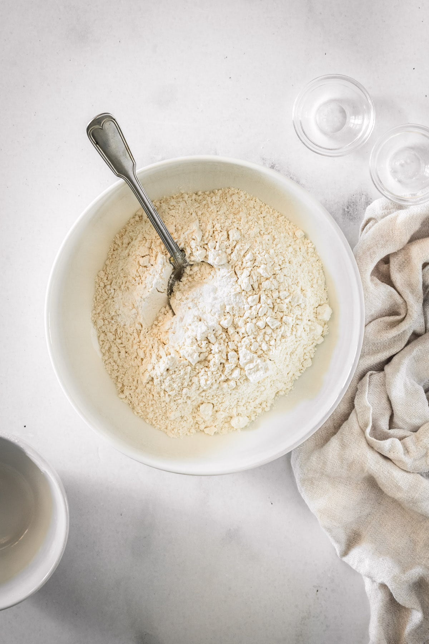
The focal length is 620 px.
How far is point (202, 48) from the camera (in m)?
0.52
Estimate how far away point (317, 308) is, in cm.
48.6
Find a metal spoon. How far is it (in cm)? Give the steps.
Pixel: (126, 170)
Edge pixels: (96, 116), (181, 276)
Apparent span = √((181 - 96)² + (276 - 116)²) = 181 px
Actual span ≈ 12.6 cm
Depth = focal length × actual span / apparent span = 620 × 12.6 / 181 = 43.2 cm
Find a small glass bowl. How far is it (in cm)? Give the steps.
Pixel: (333, 115)
Edge pixels: (293, 122), (373, 108)
Apparent span = √((373 - 293)² + (122 - 108)²) = 81 px
Actual span ≈ 6.9 cm
Depth = focal length × actual span / apparent span = 620 × 6.9 / 81 = 52.8 cm
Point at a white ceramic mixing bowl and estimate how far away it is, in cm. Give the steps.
Pixel: (87, 352)
Edge pixels: (48, 290), (357, 357)
Apparent span = √((357 - 48)² + (357 - 290)²) = 316 px
Actual span ≈ 24.3 cm
Depth = focal length × actual span / apparent span = 620 × 24.3 / 316 = 47.7 cm
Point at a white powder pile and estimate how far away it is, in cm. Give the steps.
Pixel: (212, 315)
Edge pixels: (144, 418), (274, 211)
Apparent span = √((274 - 144)² + (418 - 211)²) = 244 px
Actual span ≈ 18.4 cm
Depth = focal length × actual span / apparent span = 620 × 18.4 / 244 = 46.8 cm
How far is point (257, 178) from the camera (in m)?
0.48
